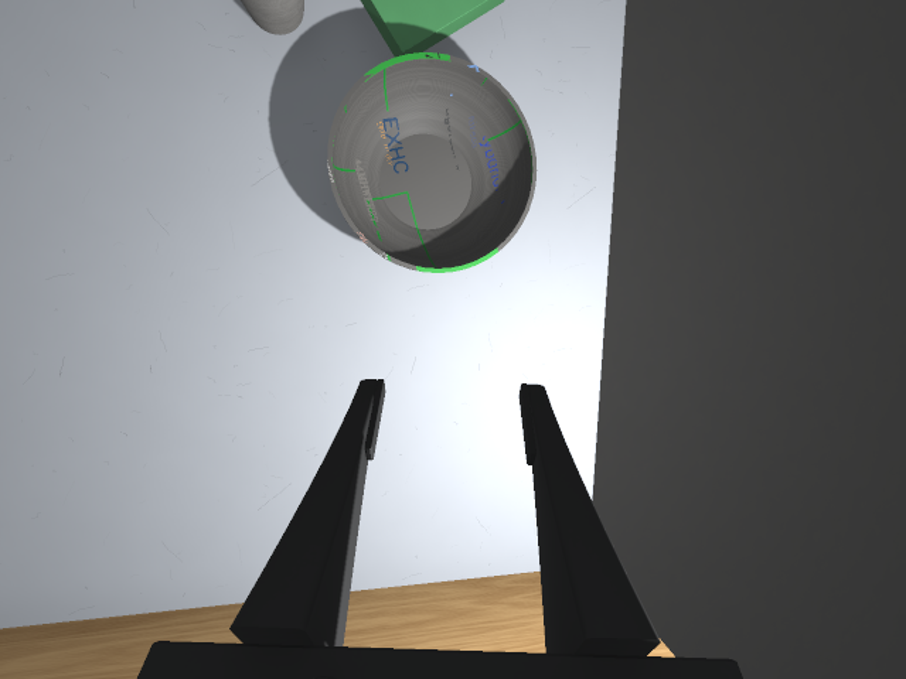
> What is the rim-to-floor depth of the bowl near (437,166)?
6 centimeters
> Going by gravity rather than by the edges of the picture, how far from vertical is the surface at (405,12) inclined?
90 deg
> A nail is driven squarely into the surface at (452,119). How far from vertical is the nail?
40 deg
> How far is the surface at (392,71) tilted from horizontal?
80 deg
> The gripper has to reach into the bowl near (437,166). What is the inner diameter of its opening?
16 centimeters
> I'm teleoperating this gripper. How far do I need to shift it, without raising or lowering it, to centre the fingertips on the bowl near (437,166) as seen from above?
13 centimeters
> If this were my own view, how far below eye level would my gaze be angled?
76 deg
